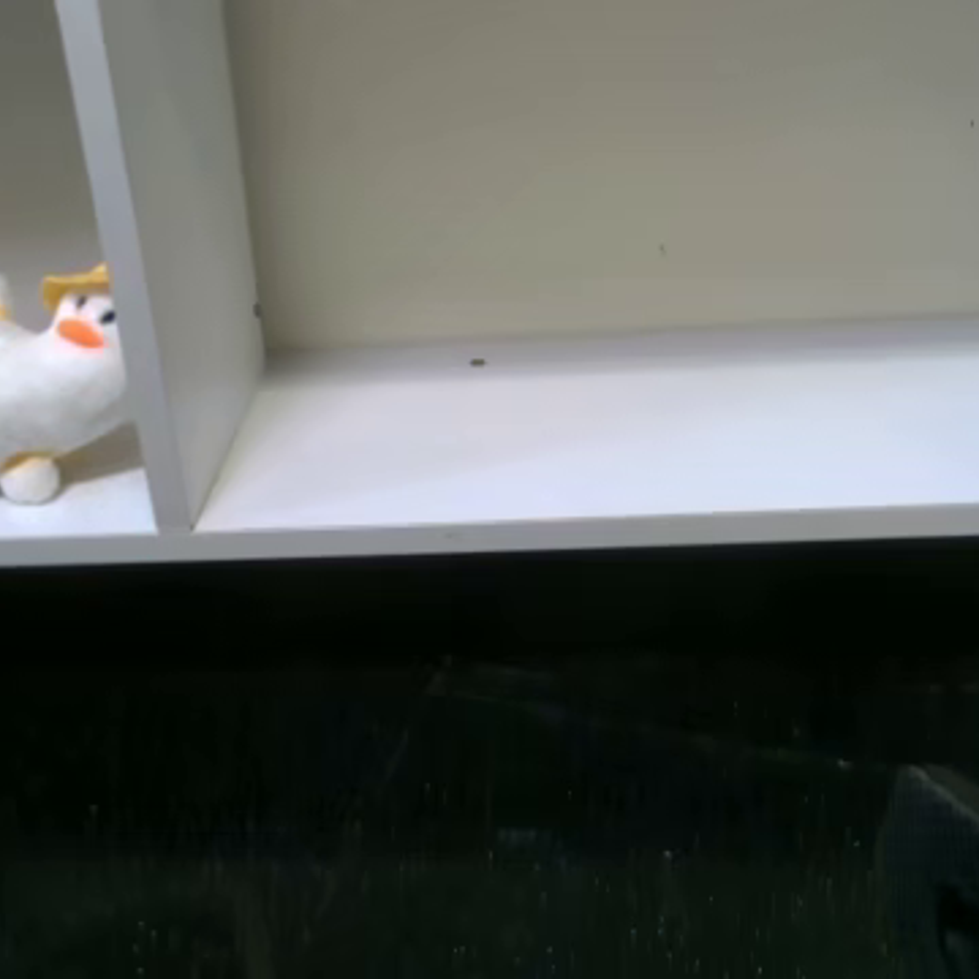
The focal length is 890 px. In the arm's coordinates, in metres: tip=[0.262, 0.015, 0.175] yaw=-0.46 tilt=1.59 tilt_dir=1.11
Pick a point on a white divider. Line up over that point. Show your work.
White divider: pixel (150, 72)
Spot straight below the gripper: below the image
Gap right in the image ≈ -0.067 m
Gap up in the image ≈ 0.249 m
Image right, in the arm's axes = (cos(yaw), sin(yaw)) = (cos(-0.46), sin(-0.46)) = (0.896, -0.444)
Image up, in the arm's axes = (-sin(yaw), cos(yaw)) = (0.444, 0.896)
Move = gap right × image right + gap up × image up = -0.067 × (0.896, -0.444) + 0.249 × (0.444, 0.896) = (0.051, 0.253) m
Target = tip + move = (0.262, 0.015) + (0.051, 0.253) = (0.313, 0.268) m
Distance to move = √(0.051² + 0.253²) = 0.258 m
Already lined up (within 0.02 m)? 0.258 ≥ 0.02, so no
